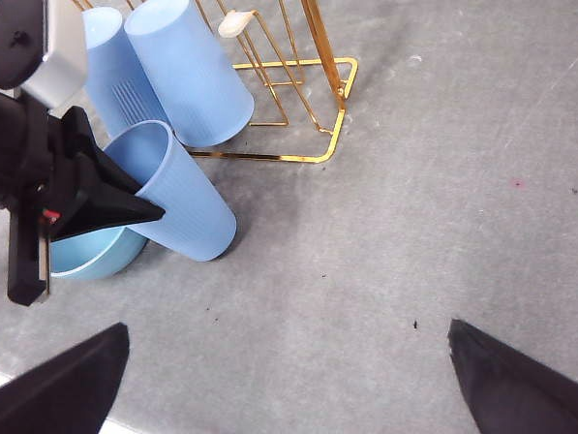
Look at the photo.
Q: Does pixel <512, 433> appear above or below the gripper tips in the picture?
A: In the picture, pixel <512, 433> is below the gripper tips.
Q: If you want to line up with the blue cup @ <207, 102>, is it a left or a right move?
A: From the hand's current position, the blue cup @ <207, 102> is to the left.
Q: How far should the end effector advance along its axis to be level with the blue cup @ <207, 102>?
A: The gripper's remaining advance to be level with the blue cup @ <207, 102> is 28.4cm.
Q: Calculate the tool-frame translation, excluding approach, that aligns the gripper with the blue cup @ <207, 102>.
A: The alignment correction needed for the blue cup @ <207, 102> in gripper coordinates is 7.0cm to the left and 4.0cm up.
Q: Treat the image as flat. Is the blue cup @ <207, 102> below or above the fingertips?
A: In the image, the blue cup @ <207, 102> is above the fingertips.
